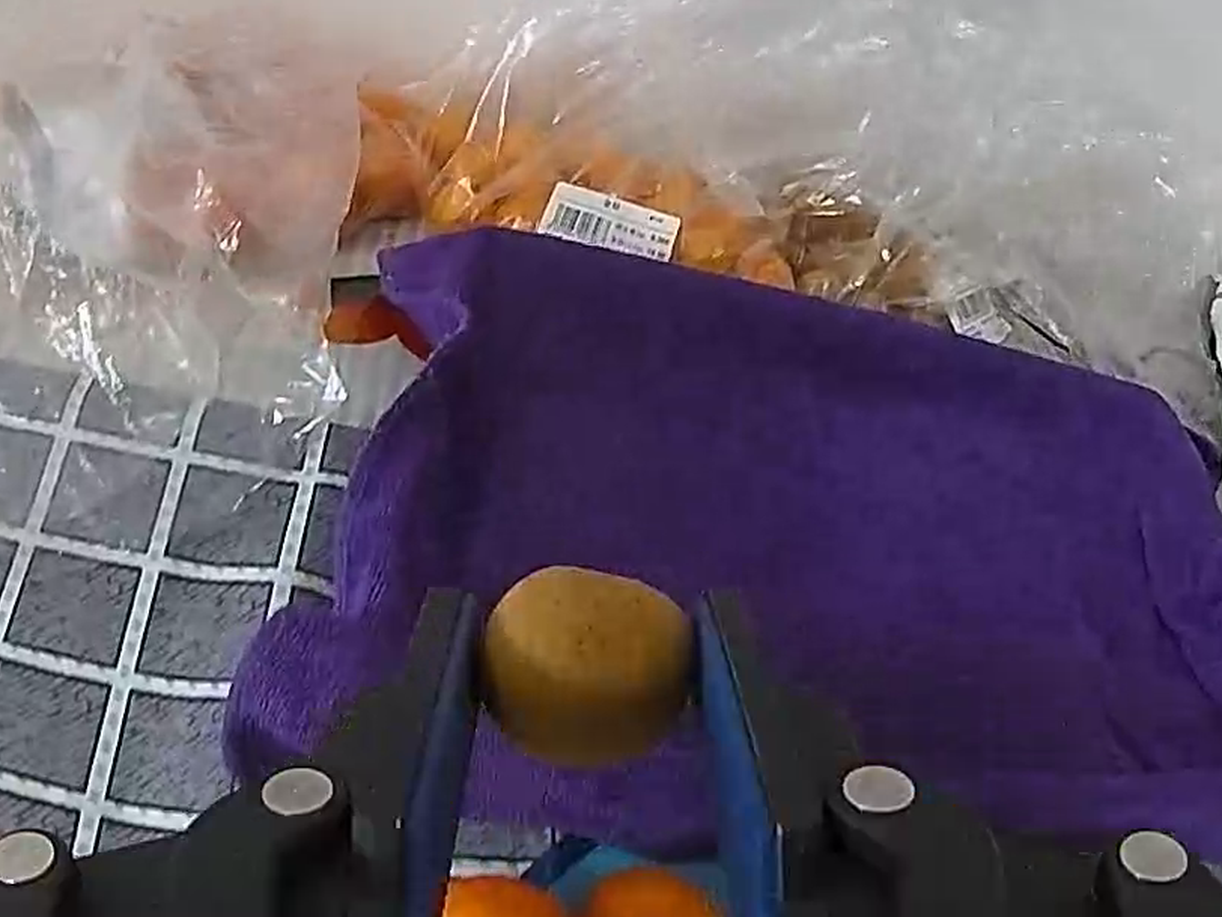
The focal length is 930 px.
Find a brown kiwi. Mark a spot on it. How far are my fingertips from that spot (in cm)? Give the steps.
Where the fingertips would meet: pixel (580, 620), depth ≈ 13.1 cm
Brown kiwi: pixel (587, 664), depth ≈ 10.8 cm
Ahead = object depth − fingertip depth = 10.8 − 13.1 = -2.3 cm
Right of the fingertips ≈ 0.1 cm
Down from the fingertips ≈ 0.0 cm
Total distance = √(ahead² + right² + down²) = √((-2.3)² + 0.1² + 0.0²) = 2.3 cm
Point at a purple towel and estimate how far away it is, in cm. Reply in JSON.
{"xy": [840, 511], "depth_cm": 32.8}
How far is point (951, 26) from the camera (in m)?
0.412
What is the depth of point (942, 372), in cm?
37.5
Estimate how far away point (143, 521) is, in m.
0.262
